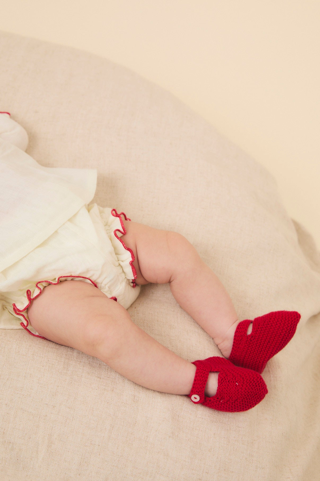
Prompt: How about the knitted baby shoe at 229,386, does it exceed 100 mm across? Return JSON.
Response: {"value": false}

